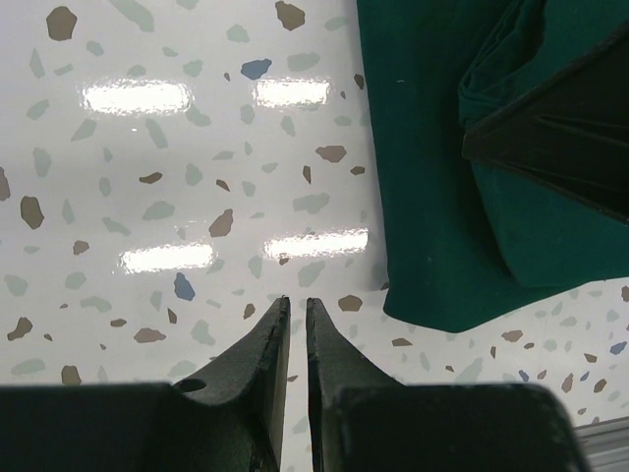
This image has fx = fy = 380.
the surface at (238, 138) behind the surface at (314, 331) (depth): 14 centimeters
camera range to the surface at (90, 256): 25 centimeters
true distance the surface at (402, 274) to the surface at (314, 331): 19 centimeters
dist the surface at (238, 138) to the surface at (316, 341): 18 centimeters
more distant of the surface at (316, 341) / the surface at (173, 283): the surface at (173, 283)
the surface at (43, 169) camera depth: 23 centimeters
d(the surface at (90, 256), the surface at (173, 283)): 5 centimeters
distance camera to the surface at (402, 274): 28 centimeters
